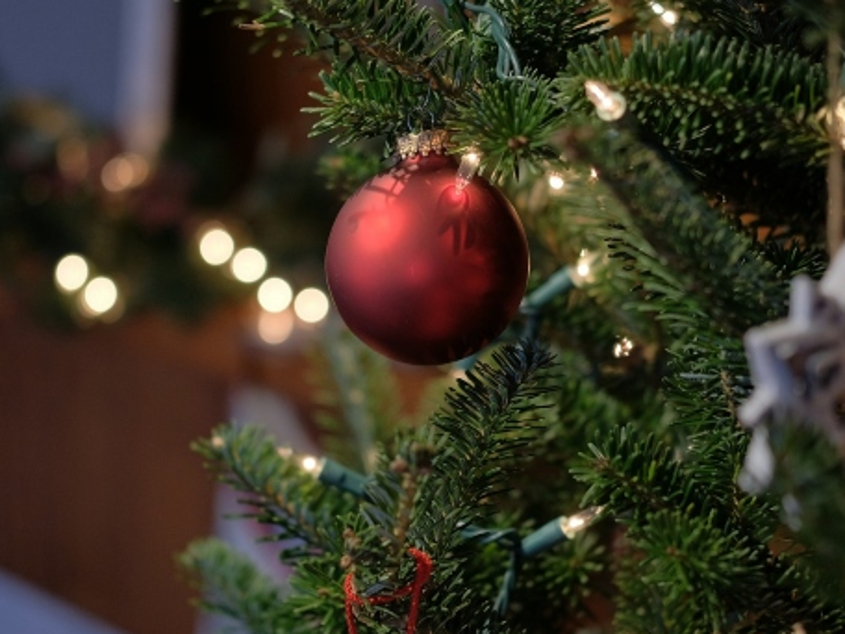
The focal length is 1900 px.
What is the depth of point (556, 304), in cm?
82.8
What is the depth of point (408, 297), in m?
0.666
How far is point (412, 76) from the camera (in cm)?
69.0
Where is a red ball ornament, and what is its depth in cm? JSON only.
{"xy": [427, 262], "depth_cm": 66.4}
